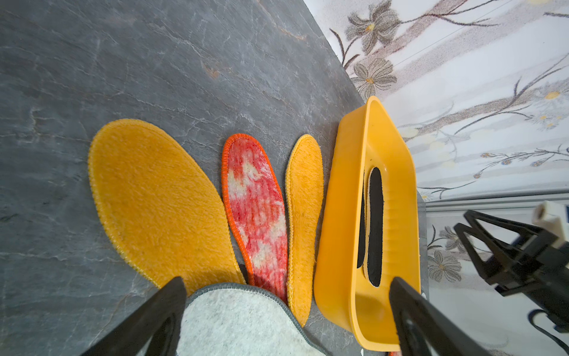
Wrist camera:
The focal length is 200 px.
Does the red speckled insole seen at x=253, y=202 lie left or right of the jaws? left
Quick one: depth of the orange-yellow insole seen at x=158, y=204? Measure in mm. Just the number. 154
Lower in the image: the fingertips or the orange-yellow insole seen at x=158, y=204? the fingertips
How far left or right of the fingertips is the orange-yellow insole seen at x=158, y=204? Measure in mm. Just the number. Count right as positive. -102
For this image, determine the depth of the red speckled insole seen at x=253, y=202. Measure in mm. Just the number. 216
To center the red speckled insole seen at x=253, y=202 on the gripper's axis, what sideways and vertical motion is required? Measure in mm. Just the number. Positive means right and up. (-38, -34)
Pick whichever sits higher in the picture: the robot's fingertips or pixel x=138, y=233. pixel x=138, y=233
